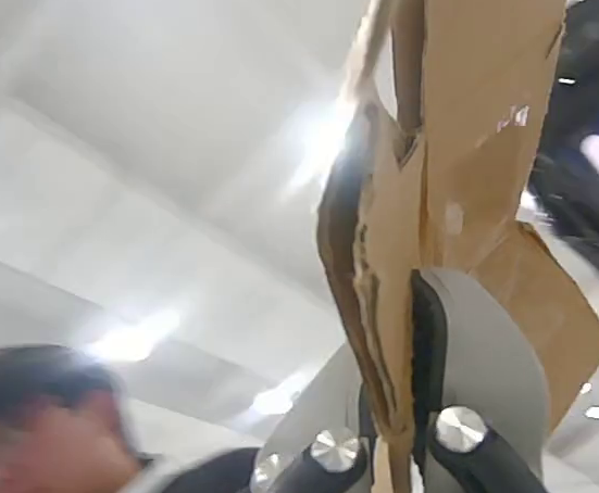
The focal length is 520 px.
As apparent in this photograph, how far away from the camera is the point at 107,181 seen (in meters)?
3.982

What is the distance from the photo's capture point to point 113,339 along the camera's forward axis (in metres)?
4.555

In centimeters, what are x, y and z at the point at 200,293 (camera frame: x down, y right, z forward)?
(37.8, -75.6, 447.0)

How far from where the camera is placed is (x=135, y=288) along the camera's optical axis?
4.445 m

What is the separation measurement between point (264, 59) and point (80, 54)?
44.32 inches

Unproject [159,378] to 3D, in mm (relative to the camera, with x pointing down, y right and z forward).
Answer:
(1110, -1143, 4583)

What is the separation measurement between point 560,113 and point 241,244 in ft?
13.156

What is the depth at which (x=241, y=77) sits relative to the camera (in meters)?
3.748

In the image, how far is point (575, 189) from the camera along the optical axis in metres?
0.374

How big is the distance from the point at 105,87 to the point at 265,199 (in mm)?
1305

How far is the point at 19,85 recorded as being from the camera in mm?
3584

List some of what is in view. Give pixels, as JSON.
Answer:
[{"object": "carton", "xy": [474, 115]}]

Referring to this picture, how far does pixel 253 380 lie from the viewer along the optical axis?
483.0cm

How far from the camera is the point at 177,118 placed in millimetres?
3841

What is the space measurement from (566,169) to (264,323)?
4.415m
